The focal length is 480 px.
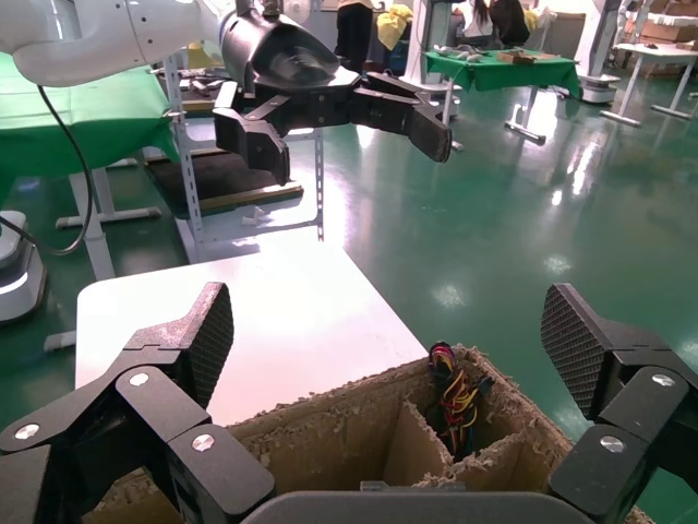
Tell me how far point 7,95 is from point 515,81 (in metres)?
3.559

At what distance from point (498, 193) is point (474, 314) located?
145.8 centimetres

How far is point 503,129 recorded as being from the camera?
183.14 inches

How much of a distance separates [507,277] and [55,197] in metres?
2.588

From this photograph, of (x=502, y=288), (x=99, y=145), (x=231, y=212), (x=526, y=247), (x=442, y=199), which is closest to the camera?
(x=99, y=145)

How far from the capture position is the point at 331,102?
0.336 m

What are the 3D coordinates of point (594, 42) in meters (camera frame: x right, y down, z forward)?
(3.060, -2.737, 5.857)

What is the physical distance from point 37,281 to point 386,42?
224.86 inches

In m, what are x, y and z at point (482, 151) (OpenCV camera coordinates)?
(1.143, -0.947, 4.057)

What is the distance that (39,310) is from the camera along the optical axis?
1908 mm

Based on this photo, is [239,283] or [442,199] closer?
[239,283]

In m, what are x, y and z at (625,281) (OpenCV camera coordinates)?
(1.446, 0.100, 2.451)

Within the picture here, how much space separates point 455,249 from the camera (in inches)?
103.56

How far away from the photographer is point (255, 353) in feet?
2.841

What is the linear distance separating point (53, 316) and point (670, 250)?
319.6 centimetres

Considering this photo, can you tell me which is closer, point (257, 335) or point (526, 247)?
point (257, 335)

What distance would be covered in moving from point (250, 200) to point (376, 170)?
181.4cm

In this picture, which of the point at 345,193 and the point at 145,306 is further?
the point at 345,193

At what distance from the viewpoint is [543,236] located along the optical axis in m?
2.794

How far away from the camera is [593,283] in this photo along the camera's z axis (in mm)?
2418

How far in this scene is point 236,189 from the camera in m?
1.966

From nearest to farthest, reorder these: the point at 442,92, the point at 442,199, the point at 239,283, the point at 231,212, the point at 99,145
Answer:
the point at 239,283
the point at 99,145
the point at 231,212
the point at 442,199
the point at 442,92

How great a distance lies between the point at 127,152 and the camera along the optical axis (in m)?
1.391
